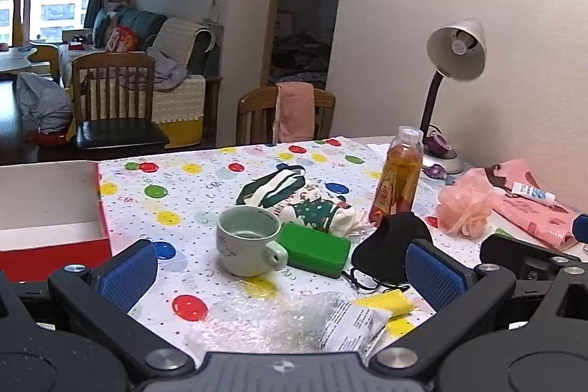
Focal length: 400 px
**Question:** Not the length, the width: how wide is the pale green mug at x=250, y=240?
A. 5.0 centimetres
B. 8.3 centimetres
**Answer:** B

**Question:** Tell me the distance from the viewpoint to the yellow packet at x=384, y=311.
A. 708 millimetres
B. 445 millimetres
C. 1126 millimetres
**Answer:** B

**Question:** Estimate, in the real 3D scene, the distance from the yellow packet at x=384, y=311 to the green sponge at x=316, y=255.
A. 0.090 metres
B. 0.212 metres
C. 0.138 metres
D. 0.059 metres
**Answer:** C

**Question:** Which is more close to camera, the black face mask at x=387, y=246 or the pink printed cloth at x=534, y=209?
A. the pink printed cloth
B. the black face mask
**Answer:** B

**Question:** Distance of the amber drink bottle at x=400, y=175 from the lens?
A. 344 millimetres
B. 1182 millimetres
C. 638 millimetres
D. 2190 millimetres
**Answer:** C

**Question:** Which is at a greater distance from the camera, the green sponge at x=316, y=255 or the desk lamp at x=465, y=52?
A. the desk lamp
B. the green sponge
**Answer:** A

